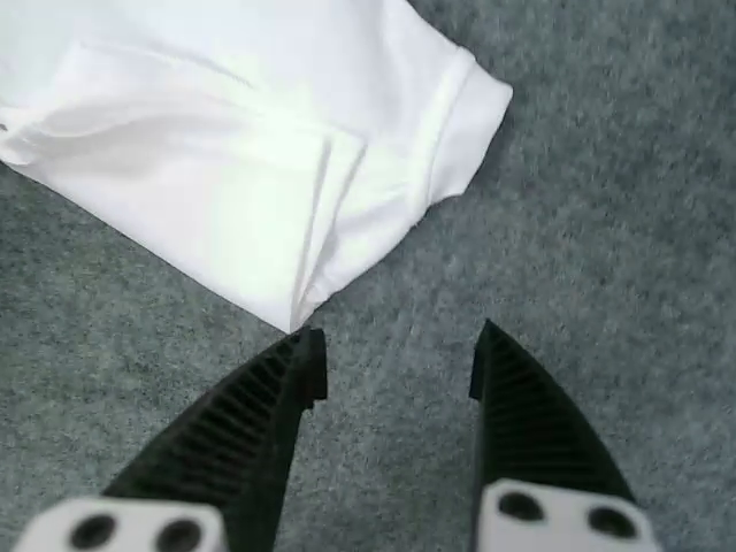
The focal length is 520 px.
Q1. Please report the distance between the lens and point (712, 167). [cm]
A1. 23.1 centimeters.

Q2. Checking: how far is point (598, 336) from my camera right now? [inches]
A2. The camera is 9.9 inches from point (598, 336).

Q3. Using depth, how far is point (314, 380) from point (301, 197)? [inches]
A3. Roughly 4.3 inches in a straight line.

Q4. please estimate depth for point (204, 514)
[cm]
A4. About 7.3 centimeters.

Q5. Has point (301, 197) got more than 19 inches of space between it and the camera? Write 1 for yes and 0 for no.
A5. 0

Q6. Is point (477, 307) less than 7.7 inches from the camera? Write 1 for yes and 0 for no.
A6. 0

